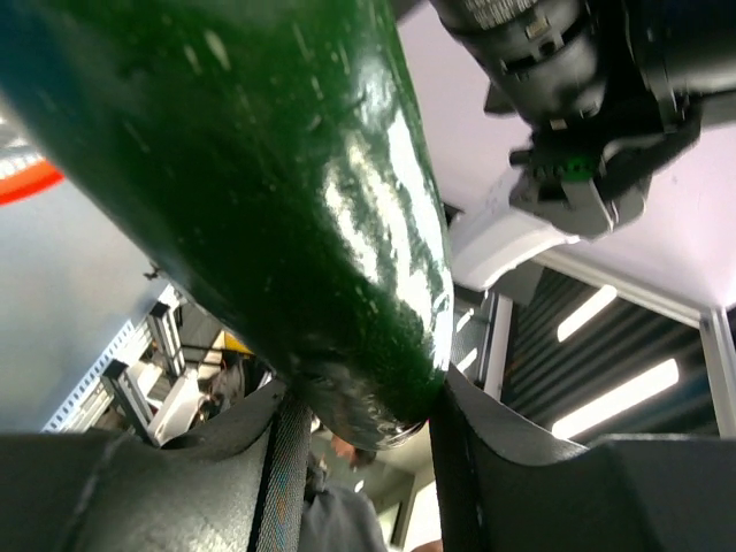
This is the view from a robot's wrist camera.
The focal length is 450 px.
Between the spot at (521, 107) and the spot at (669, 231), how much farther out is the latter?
20.2in
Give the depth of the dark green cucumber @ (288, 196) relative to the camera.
2.2in
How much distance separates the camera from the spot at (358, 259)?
2.7in
